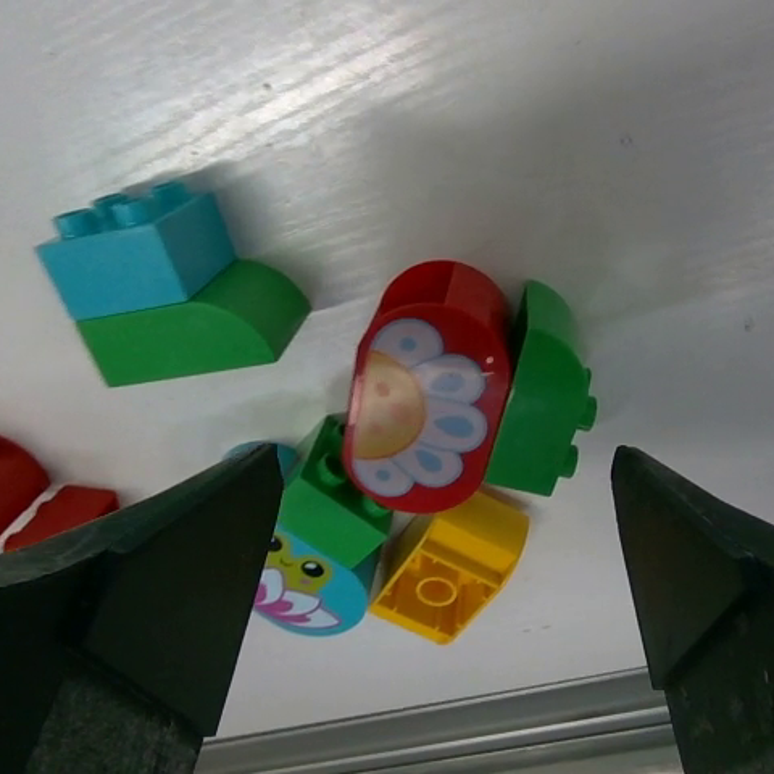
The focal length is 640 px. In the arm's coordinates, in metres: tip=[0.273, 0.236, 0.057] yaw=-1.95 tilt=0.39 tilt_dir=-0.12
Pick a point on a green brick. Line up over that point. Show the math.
Green brick: pixel (544, 397)
Going straight down, the gripper lands at: (451, 431)
Gap right in the picture ≈ 0.023 m
Gap up in the picture ≈ 0.011 m
Picture right, in the arm's axes = (cos(yaw), sin(yaw)) = (cos(-1.95), sin(-1.95)) = (-0.370, -0.929)
Picture up, in the arm's axes = (-sin(yaw), cos(yaw)) = (0.929, -0.370)
Move = gap right · picture right + gap up · picture up = 0.023 · (-0.370, -0.929) + 0.011 · (0.929, -0.370) = (0.002, -0.025) m
New position = tip + move = (0.273, 0.236) + (0.002, -0.025) = (0.275, 0.211) m
Distance to move = √(0.002² + (-0.025)²) = 0.025 m
Lined up before the move (within 0.02 m)? 0.025 ≥ 0.02, so no
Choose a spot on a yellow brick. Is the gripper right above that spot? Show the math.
Yellow brick: pixel (452, 565)
Going straight down, the gripper lands at: (451, 431)
Gap right in the picture ≈ -0.002 m
Gap up in the picture ≈ -0.055 m
Picture right, in the arm's axes = (cos(yaw), sin(yaw)) = (cos(-1.95), sin(-1.95)) = (-0.370, -0.929)
Picture up, in the arm's axes = (-sin(yaw), cos(yaw)) = (0.929, -0.370)
Move = gap right · picture right + gap up · picture up = -0.002 · (-0.370, -0.929) + (-0.055) · (0.929, -0.370) = (-0.050, 0.022) m
New position = tip + move = (0.273, 0.236) + (-0.050, 0.022) = (0.223, 0.258) m
Distance to move = √((-0.050)² + 0.022²) = 0.055 m
Lined up (within 0.02 m)? 0.055 ≥ 0.02, so no
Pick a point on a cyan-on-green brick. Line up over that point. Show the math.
Cyan-on-green brick: pixel (163, 297)
Going straight down, the gripper lands at: (451, 431)
Gap right in the picture ≈ -0.068 m
Gap up in the picture ≈ 0.035 m
Picture right, in the arm's axes = (cos(yaw), sin(yaw)) = (cos(-1.95), sin(-1.95)) = (-0.370, -0.929)
Picture up, in the arm's axes = (-sin(yaw), cos(yaw)) = (0.929, -0.370)
Move = gap right · picture right + gap up · picture up = -0.068 · (-0.370, -0.929) + 0.035 · (0.929, -0.370) = (0.058, 0.050) m
New position = tip + move = (0.273, 0.236) + (0.058, 0.050) = (0.331, 0.286) m
Distance to move = √(0.058² + 0.050²) = 0.077 m
Lined up before the move (within 0.02 m)? 0.077 ≥ 0.02, so no
